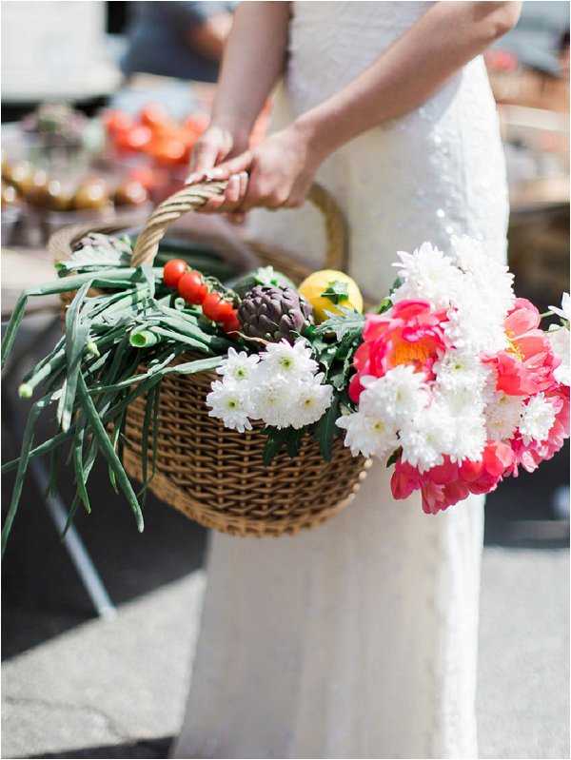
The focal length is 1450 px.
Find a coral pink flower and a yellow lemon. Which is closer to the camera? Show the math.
Coral pink flower: at (454, 477), depth ≈ 135.5 cm
Yellow lemon: at (330, 293), depth ≈ 152.8 cm
Depths: 135.5 < 152.8
Closer to the camera: coral pink flower
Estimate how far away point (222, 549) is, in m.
1.998
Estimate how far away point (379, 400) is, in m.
1.315
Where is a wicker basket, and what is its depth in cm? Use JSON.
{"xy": [225, 454], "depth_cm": 152.4}
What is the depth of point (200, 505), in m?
1.549
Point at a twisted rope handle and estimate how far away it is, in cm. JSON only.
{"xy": [217, 188], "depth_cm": 157.1}
